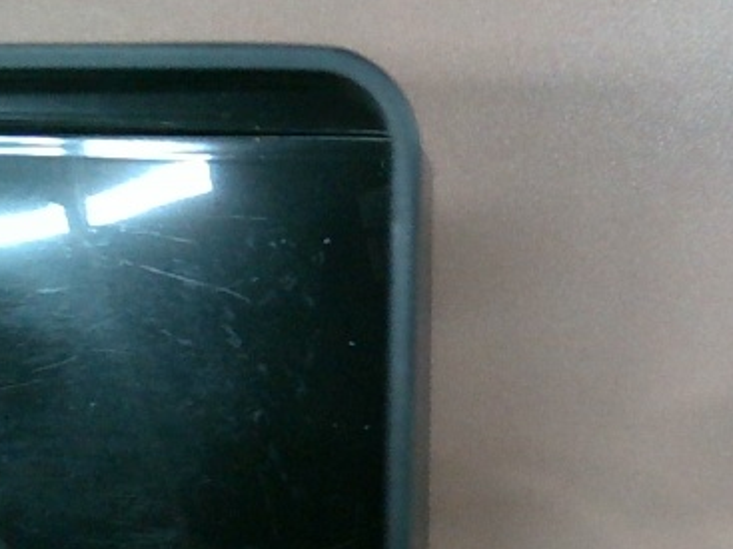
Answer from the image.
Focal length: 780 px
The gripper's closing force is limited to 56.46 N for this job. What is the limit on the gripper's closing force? The closing force is limited to 56.46 N.
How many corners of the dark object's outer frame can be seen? One corner of the frame can be seen.
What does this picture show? It shows a close-up of part of a glossy black object with a dark grey rim, scratched and reflecting bright light, against a plain pinkish-brown surface.
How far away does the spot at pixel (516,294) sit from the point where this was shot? The distance between the lens and the spot at pixel (516,294) is 20.9 centimetres.
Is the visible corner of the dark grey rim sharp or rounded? The corner of the rim is rounded.
